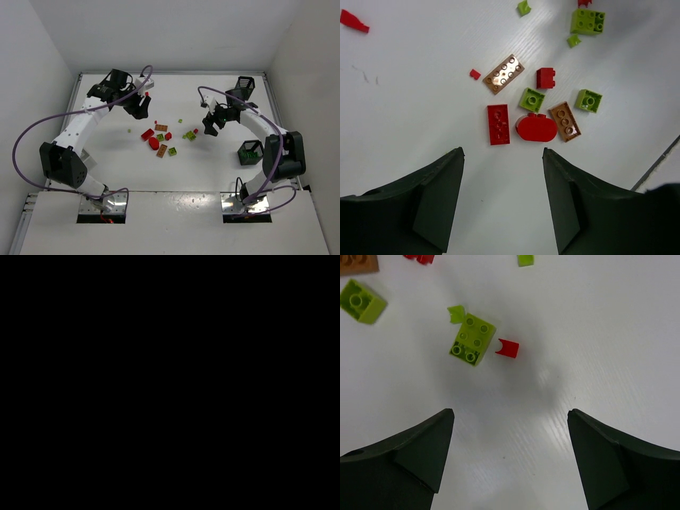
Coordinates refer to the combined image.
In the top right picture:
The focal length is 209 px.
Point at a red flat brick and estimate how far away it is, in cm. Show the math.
Position in the image: (499, 124)
Edges: (497, 104), (499, 144)
Apparent size = √((499 − 497)² + (144 − 104)²) = 40 px
True size ≈ 6.4 cm
Depth = focal length × true size ÷ apparent size = 209 × 6.4 ÷ 40 = 33.4 cm
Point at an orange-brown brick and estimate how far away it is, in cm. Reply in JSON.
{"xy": [503, 74], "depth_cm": 33.4}
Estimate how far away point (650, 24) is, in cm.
35.4
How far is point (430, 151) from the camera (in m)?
0.345
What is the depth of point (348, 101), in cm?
32.2
